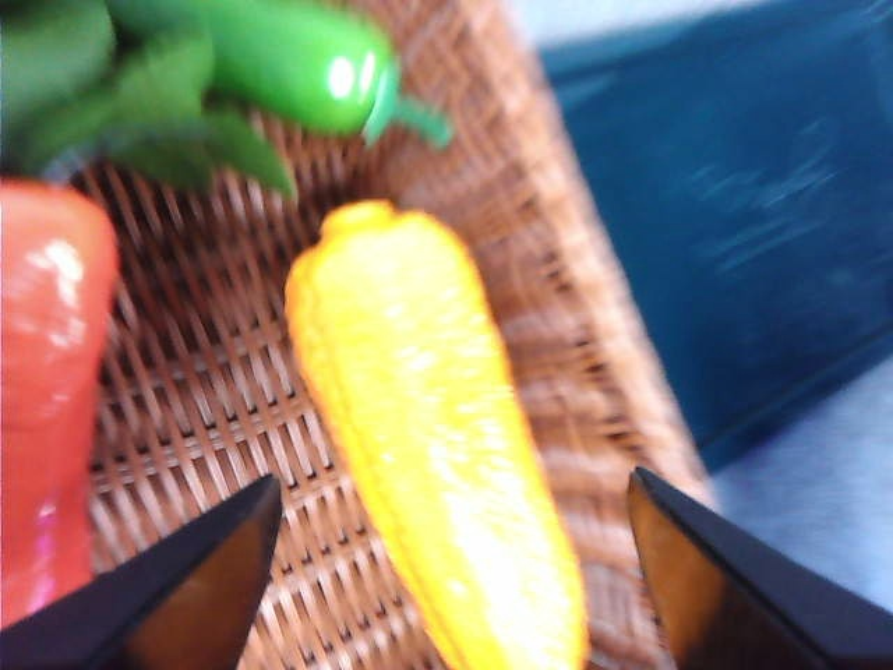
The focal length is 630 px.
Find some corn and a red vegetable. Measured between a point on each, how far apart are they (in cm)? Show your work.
Corn: pixel (431, 476), depth ≈ 14.5 cm
Red vegetable: pixel (42, 391), depth ≈ 12.8 cm
Difference in the image plane ≈ 8.0 cm
Depth difference = 14.5 - 12.8 = 1.7 cm
Straight-line distance = √(difference in the image plane² + depth difference²) = √(8.0² + 1.7²) = 8.2 cm
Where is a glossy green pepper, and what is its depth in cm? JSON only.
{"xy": [286, 56], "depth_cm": 15.2}
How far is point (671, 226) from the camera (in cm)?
25.1
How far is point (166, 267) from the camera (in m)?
0.172
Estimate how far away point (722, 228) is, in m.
0.261
